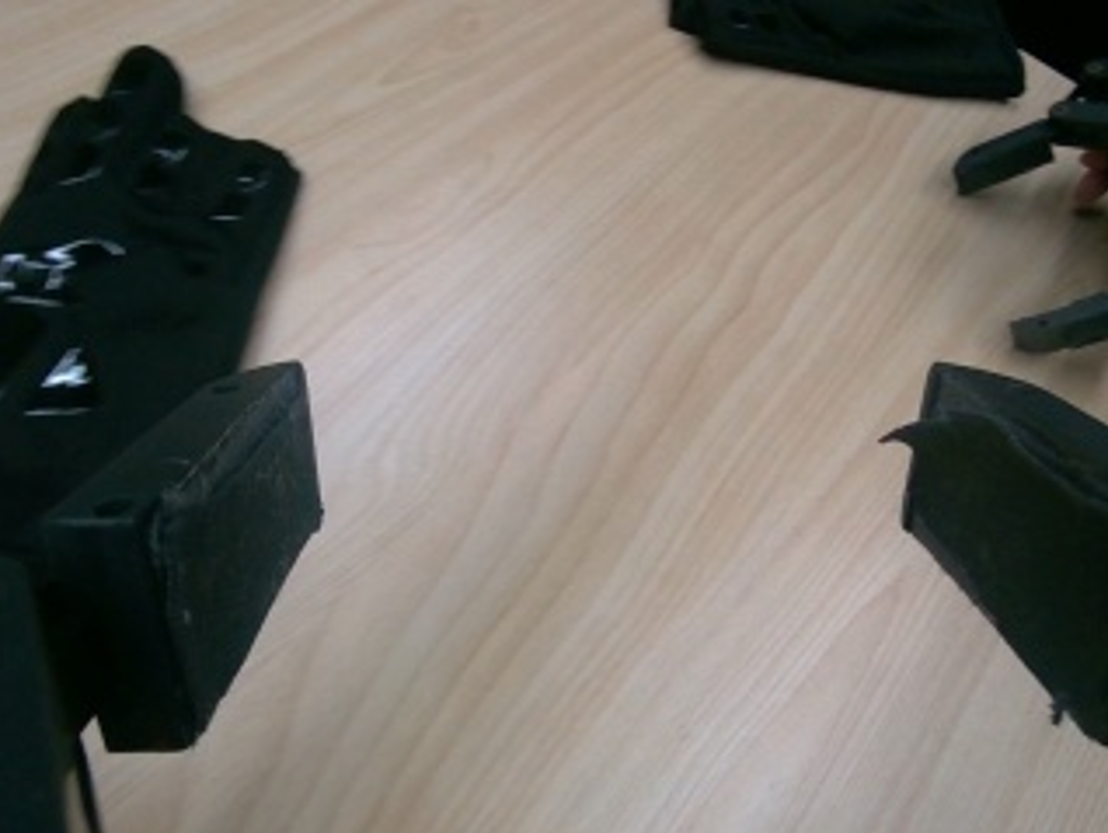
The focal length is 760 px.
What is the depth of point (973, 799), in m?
0.23
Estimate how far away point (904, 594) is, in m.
0.26
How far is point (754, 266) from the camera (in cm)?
32.5
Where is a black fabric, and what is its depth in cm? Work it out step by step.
Pixel: (932, 47)
Opposite edges: (705, 50), (1015, 50)
Apparent size = 1015 - 705 = 310 px
Actual size ≈ 17.0 cm
Depth = focal length × actual size / apparent size = 760 × 17.0 / 310 = 41.7 cm
